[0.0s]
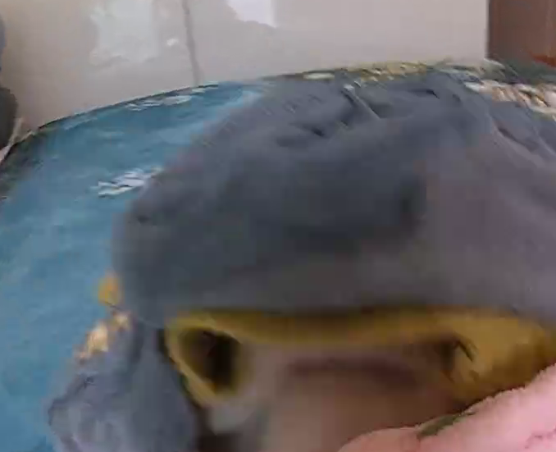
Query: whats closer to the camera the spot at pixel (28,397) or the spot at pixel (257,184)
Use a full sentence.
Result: The nearer to the camera, of the spot at pixel (28,397) and the spot at pixel (257,184), is the spot at pixel (257,184).
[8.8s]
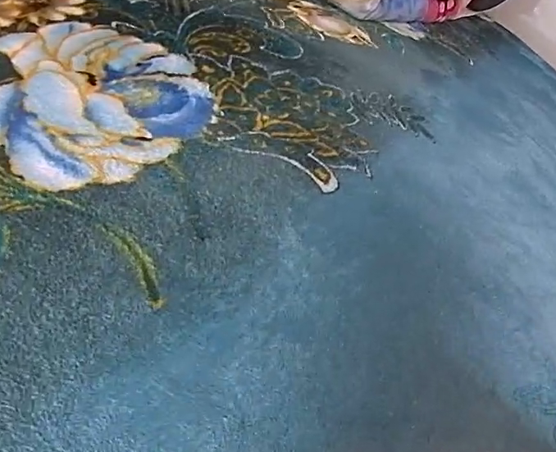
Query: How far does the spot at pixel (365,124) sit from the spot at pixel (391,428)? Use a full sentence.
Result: The estimated distance from the spot at pixel (365,124) to the spot at pixel (391,428) is 283 mm.
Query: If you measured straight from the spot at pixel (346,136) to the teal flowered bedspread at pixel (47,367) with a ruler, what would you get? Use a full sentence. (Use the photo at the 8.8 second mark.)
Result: The distance separating the spot at pixel (346,136) and the teal flowered bedspread at pixel (47,367) is roughly 292 mm.
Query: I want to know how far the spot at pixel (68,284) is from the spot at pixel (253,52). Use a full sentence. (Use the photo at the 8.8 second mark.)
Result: The estimated distance from the spot at pixel (253,52) to the spot at pixel (68,284) is 308 mm.
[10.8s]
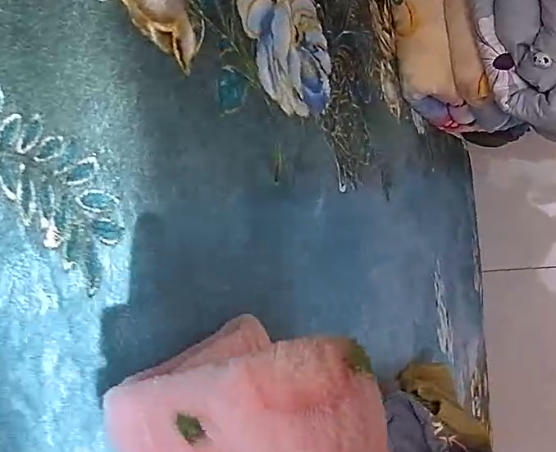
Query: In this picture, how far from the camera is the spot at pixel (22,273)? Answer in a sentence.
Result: The camera's distance to the spot at pixel (22,273) comes out to 206 mm.
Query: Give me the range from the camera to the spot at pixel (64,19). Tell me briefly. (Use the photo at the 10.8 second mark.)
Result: The depth of the spot at pixel (64,19) is 252 mm.
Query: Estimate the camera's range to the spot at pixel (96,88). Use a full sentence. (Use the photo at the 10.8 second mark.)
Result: The photo places the spot at pixel (96,88) at a depth of 269 mm.
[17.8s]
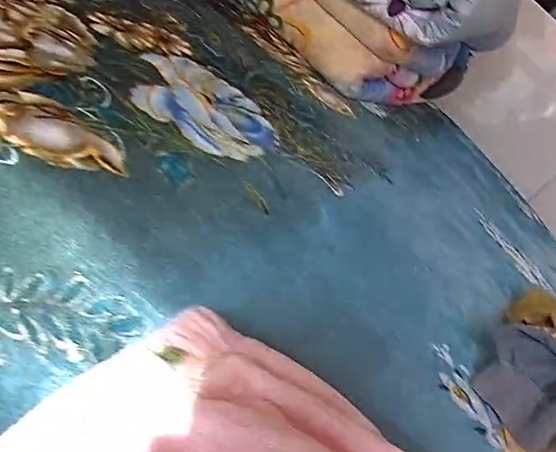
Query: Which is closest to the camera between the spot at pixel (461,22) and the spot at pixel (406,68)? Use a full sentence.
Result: For the spot at pixel (461,22) versus the spot at pixel (406,68), closer to the camera is the spot at pixel (461,22).
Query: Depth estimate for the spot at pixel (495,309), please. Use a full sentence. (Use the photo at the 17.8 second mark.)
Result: The depth at the spot at pixel (495,309) is 644 mm.
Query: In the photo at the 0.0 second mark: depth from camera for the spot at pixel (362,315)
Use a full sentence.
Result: The spot at pixel (362,315) lies at roughly 141 mm from the camera.
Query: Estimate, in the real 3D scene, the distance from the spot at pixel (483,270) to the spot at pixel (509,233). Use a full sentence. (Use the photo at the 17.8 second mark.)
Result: The estimated distance from the spot at pixel (509,233) to the spot at pixel (483,270) is 366 mm.
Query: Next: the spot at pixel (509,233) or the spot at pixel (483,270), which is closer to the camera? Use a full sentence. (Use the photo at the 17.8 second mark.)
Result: Comparing the spot at pixel (509,233) and the spot at pixel (483,270), the smaller distance from the camera belongs to the spot at pixel (483,270).
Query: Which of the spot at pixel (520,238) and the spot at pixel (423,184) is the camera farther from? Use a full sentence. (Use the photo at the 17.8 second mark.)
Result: In terms of distance to the camera, between the spot at pixel (520,238) and the spot at pixel (423,184) the larger belongs to the spot at pixel (520,238).
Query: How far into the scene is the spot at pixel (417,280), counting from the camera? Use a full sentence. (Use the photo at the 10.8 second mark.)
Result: The spot at pixel (417,280) is at a depth of 827 mm.
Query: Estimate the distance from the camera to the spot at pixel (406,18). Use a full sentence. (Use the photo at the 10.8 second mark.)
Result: In camera coordinates, the spot at pixel (406,18) has a depth of 879 mm.
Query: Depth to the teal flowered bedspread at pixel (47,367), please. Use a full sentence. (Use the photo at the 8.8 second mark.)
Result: Measured from the camera, the teal flowered bedspread at pixel (47,367) is 182 mm away.
